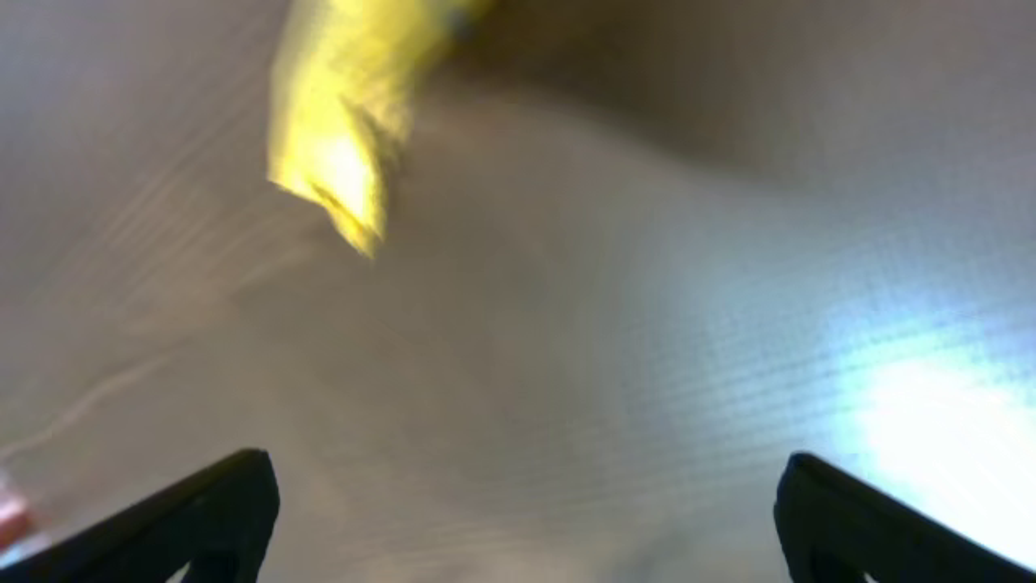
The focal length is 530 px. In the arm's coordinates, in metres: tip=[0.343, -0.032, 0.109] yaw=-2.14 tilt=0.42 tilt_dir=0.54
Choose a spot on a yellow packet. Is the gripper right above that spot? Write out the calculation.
Yellow packet: pixel (361, 46)
Spot straight below the gripper: (634, 303)
Gap right in the picture ≈ -0.101 m
Gap up in the picture ≈ 0.092 m
Picture right, in the arm's axes = (cos(yaw), sin(yaw)) = (cos(-2.14), sin(-2.14)) = (-0.539, -0.842)
Picture up, in the arm's axes = (-sin(yaw), cos(yaw)) = (0.842, -0.539)
Move = gap right × picture right + gap up × picture up = -0.101 × (-0.539, -0.842) + 0.092 × (0.842, -0.539) = (0.132, 0.035) m
New position = tip + move = (0.343, -0.032) + (0.132, 0.035) = (0.475, 0.003) m
Length of the move = √(0.132² + 0.035²) = 0.137 m
Lined up (within 0.02 m)? 0.137 ≥ 0.02, so no
